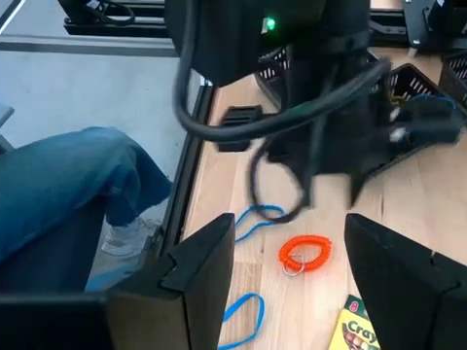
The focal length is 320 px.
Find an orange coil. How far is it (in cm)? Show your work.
Location: (309, 239)
Edges: (279, 253), (330, 253)
Span in pixels = 330 − 279 = 51 px
True span ≈ 5.6 cm
Distance from the camera = focal length × true span / span in pixels = 320 × 5.6 / 51 = 35.1 cm
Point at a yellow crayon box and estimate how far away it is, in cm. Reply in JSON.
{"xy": [355, 334], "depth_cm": 30.6}
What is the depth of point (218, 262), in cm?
8.1
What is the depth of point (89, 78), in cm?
167.1
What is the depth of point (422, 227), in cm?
36.7
